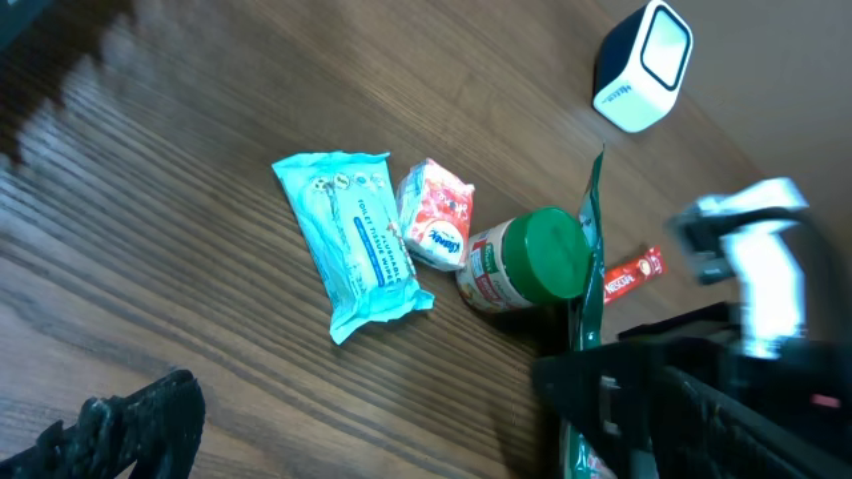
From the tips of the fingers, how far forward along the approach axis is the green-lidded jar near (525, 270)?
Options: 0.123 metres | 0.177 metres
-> 0.177 metres
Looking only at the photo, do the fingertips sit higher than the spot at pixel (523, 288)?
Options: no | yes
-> no
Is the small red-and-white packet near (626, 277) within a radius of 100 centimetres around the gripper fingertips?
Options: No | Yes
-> Yes
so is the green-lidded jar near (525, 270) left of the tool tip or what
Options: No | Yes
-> No
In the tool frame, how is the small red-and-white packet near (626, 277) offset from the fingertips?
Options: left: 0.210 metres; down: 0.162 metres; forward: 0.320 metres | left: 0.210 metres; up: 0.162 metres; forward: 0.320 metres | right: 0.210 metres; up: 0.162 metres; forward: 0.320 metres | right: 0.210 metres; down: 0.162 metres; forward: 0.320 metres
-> right: 0.210 metres; down: 0.162 metres; forward: 0.320 metres
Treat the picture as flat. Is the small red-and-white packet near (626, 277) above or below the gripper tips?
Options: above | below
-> above
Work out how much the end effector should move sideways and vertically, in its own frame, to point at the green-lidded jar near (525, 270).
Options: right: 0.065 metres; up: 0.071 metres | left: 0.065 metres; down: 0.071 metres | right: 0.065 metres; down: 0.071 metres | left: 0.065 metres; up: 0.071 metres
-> right: 0.065 metres; down: 0.071 metres
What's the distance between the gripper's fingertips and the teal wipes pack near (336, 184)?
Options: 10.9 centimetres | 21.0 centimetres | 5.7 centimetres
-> 21.0 centimetres
